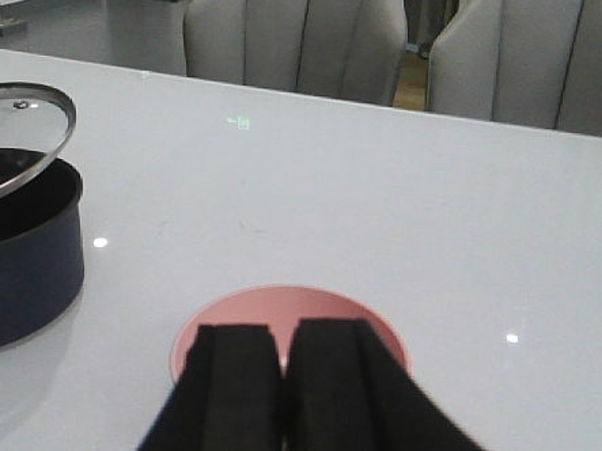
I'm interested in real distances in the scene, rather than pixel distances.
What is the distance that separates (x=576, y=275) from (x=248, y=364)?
51.9cm

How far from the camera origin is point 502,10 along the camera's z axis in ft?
3.873

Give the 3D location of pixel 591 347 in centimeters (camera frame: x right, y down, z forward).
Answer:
(20.7, 8.6, 49.2)

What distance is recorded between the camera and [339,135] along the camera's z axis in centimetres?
82.5

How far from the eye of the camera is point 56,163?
20.76 inches

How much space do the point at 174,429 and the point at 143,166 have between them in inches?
25.90

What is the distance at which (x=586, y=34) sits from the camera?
1168 mm

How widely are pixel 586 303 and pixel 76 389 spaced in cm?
38.5

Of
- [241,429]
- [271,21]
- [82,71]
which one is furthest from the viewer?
[271,21]

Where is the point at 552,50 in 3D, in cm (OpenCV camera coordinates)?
(44.5, -31.0, 119.1)

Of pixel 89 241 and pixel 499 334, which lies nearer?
pixel 499 334

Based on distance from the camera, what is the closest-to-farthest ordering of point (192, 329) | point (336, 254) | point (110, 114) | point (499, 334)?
point (192, 329) → point (499, 334) → point (336, 254) → point (110, 114)

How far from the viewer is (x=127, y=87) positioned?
0.952 metres

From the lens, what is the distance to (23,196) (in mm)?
554

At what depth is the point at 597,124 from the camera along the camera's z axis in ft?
3.874

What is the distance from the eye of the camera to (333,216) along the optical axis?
0.644 metres

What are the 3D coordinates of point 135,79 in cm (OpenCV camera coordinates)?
(-24.9, -21.9, 98.3)

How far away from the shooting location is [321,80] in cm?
135.2

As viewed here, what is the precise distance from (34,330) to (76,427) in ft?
0.325

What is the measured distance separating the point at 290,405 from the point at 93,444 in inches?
12.66

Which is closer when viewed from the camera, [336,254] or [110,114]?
[336,254]

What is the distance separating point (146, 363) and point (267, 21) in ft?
3.376

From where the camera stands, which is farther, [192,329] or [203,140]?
[203,140]
